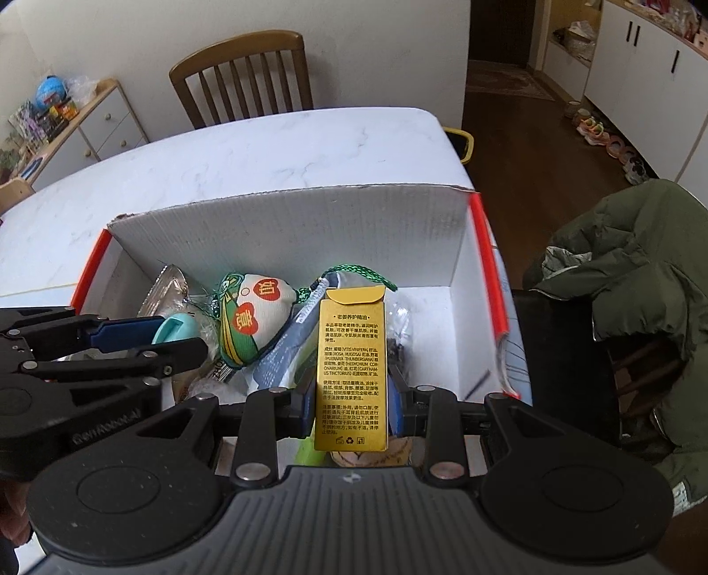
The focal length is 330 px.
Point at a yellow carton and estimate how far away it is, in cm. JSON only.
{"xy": [352, 420], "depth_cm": 12.3}
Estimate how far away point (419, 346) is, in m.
0.250
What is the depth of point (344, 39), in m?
0.856
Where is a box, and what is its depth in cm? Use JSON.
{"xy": [424, 236], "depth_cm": 22.3}
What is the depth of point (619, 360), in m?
0.490
